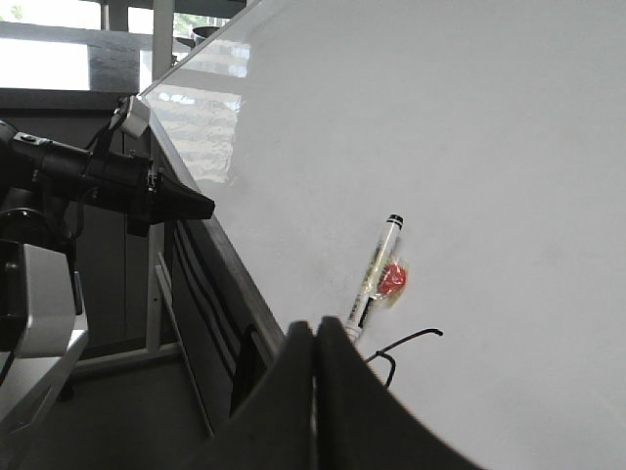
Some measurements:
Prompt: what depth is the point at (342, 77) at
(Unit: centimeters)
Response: 63.4cm, roughly.

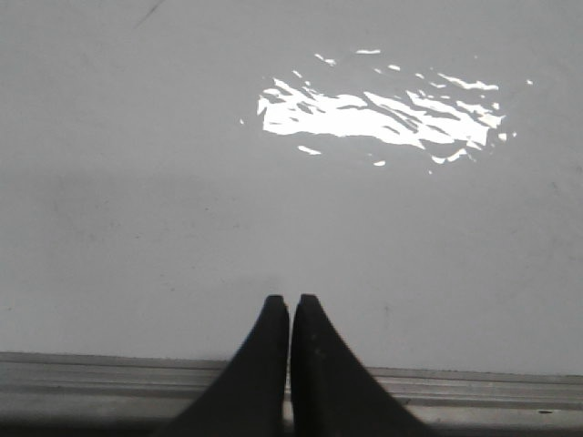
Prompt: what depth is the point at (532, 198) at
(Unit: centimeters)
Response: 18.2cm, roughly.

